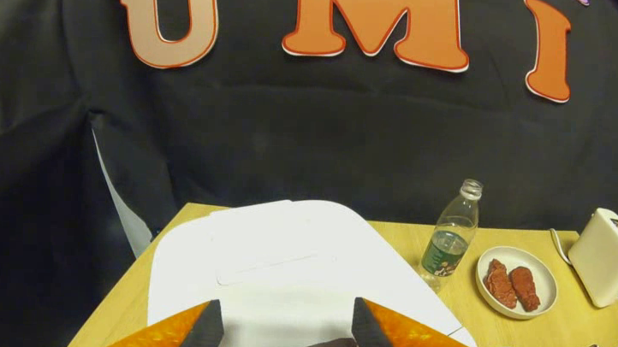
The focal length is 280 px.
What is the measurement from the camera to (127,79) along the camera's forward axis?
62.0 centimetres

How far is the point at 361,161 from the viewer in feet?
1.91

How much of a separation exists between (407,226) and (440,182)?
0.461ft

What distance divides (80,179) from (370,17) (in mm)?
902

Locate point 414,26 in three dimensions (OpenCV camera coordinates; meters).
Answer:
(0.199, -0.309, 0.410)

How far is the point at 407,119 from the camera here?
20.15 inches

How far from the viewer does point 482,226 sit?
0.60 meters

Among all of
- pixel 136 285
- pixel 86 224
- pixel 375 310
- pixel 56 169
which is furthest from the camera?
pixel 86 224

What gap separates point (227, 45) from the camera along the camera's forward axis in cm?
50.0

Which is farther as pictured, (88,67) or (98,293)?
(98,293)

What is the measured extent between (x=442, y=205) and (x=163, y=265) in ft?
1.94

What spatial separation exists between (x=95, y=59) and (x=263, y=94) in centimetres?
55.5

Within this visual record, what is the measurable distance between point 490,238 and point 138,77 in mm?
1022

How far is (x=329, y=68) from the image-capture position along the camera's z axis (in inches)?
19.28

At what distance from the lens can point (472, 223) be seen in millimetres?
330

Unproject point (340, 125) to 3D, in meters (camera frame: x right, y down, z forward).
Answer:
(0.064, -0.112, 0.548)

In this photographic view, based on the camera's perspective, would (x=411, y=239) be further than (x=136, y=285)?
Yes

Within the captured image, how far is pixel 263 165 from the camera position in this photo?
642mm

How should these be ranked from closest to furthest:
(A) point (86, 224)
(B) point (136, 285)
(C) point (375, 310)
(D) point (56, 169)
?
1. (C) point (375, 310)
2. (B) point (136, 285)
3. (D) point (56, 169)
4. (A) point (86, 224)

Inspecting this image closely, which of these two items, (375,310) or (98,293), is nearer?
(375,310)

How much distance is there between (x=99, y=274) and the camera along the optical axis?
0.71 metres

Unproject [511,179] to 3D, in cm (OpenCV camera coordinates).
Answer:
(48.1, 0.0, 51.9)

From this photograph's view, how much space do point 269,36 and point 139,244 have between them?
3.331 ft
